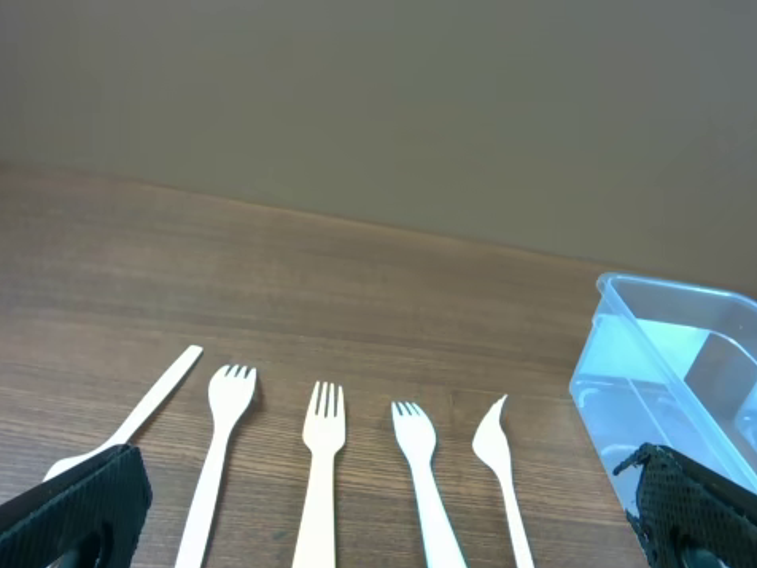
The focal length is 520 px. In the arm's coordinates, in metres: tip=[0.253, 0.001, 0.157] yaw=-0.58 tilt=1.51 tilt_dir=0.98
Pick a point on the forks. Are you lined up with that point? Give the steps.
Forks: pixel (322, 462)
Where the gripper would land if it went straight down: below the image
Gap right in the image ≈ -0.010 m
Gap up in the image ≈ 0.147 m
Image right, in the arm's axes = (cos(yaw), sin(yaw)) = (cos(-0.58), sin(-0.58)) = (0.836, -0.548)
Image up, in the arm's axes = (-sin(yaw), cos(yaw)) = (0.548, 0.836)
Move = gap right × image right + gap up × image up = -0.010 × (0.836, -0.548) + 0.147 × (0.548, 0.836) = (0.072, 0.128) m
Target = tip + move = (0.253, 0.001) + (0.072, 0.128) = (0.325, 0.129) m
Length of the move = √(0.072² + 0.128²) = 0.147 m
Lined up (within 0.02 m)? 0.147 ≥ 0.02, so no
